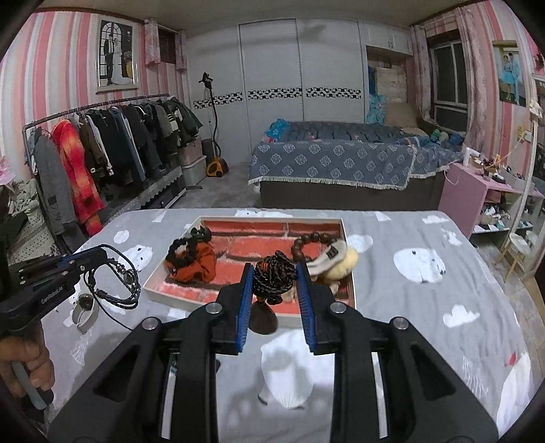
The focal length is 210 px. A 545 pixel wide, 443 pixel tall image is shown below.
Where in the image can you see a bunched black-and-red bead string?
[274,278]

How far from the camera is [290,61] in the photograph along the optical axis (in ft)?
8.621

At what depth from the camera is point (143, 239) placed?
0.469 meters

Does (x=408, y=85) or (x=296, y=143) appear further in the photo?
(x=408, y=85)

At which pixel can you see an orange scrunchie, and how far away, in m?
[199, 266], 0.337 m

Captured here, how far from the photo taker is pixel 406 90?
2568 mm

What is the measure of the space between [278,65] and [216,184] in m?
2.121

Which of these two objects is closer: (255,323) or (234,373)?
(255,323)

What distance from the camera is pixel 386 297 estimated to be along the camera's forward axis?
0.268 meters

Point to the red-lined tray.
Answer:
[177, 296]

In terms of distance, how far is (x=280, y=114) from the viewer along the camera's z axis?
3119 mm

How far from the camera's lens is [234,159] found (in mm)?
3563

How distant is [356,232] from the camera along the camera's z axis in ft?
1.380

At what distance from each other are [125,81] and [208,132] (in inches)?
72.08

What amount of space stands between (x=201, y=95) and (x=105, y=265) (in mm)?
3537

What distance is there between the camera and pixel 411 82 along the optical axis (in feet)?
7.852

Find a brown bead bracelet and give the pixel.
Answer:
(305, 242)

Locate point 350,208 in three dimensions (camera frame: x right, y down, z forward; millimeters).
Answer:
(624, -65, 1601)

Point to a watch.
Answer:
[83, 307]

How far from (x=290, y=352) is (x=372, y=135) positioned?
298.8 centimetres

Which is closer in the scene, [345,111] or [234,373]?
[234,373]

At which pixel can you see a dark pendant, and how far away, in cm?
(262, 319), 11.4 cm

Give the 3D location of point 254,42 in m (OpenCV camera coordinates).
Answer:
(-0.278, -2.784, 2.488)
